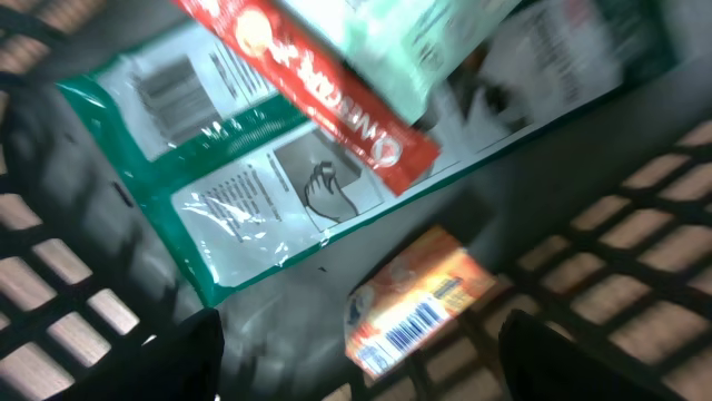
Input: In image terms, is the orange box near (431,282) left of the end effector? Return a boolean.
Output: false
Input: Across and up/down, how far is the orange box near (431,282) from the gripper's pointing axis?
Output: right: 3.5 cm; down: 3.6 cm
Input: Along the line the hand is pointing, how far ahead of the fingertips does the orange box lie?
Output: 6.4 cm
